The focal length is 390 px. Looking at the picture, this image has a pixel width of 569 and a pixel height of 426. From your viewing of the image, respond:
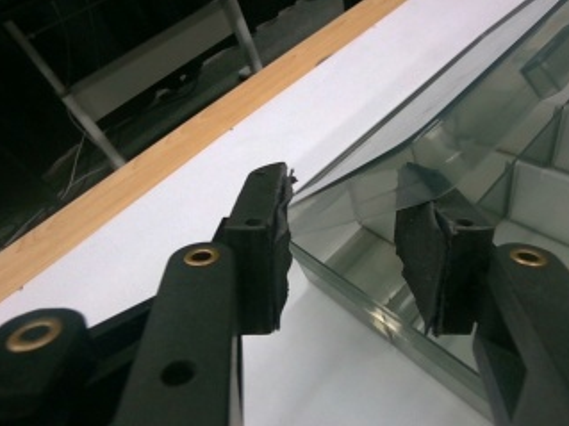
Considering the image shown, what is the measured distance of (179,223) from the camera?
0.287m

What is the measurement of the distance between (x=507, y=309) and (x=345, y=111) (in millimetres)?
273

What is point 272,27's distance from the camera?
92.75 inches

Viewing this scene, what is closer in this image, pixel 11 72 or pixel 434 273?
pixel 434 273

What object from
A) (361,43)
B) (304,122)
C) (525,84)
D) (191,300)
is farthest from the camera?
(361,43)

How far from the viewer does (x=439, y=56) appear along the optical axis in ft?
1.094

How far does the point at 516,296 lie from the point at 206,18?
6.180 ft

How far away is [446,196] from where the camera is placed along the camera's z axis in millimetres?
93

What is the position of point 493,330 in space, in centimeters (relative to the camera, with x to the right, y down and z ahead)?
(4.1, 2.3, 7.3)

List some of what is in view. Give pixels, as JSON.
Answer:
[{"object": "lifted lid", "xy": [437, 113]}]

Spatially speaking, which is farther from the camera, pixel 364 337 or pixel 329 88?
pixel 329 88

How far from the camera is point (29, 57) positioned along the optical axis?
1.339m

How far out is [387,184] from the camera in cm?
9.4

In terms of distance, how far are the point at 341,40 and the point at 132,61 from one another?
4.431ft

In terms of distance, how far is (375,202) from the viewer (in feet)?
0.318

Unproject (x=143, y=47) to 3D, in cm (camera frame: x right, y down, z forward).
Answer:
(-56.0, -66.4, 159.3)

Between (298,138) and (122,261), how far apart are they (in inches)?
6.27

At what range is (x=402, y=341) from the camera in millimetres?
161
